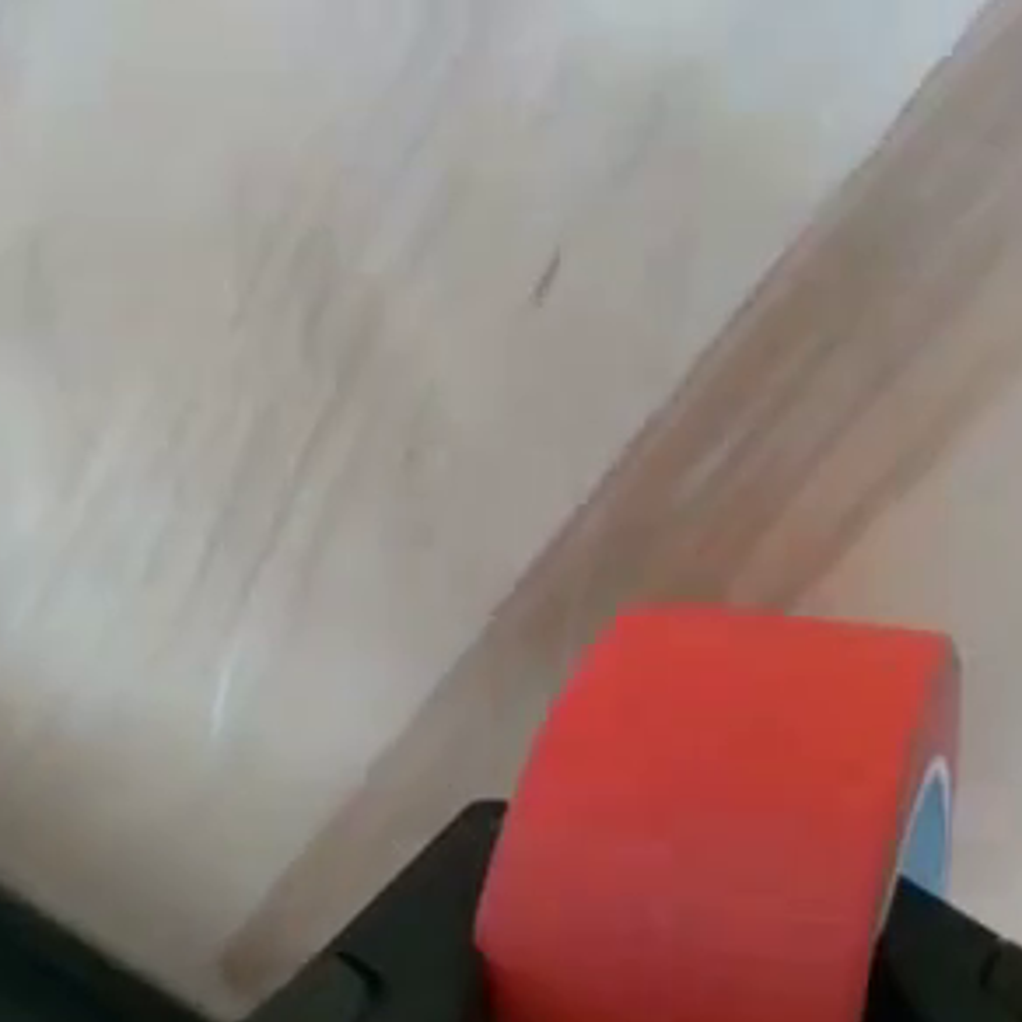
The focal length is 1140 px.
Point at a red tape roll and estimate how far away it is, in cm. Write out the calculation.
Position in the image: (750, 733)
Opposite edges: (489, 886), (865, 984)
Size in pixels = sqrt((865 - 489)**2 + (984 - 886)**2) = 389 px
Real size ~ 2.5 cm
Depth = focal length * real size / size in pixels = 1140 * 2.5 / 389 = 7.3 cm
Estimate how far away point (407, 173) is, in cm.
11.0
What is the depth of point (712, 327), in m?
0.113
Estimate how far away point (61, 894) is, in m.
0.152
